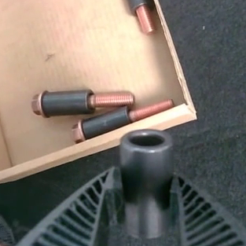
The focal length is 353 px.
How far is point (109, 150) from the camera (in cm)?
26.3
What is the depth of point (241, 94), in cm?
24.5
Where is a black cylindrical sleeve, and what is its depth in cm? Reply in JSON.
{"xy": [145, 158], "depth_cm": 11.9}
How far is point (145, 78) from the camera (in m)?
0.259
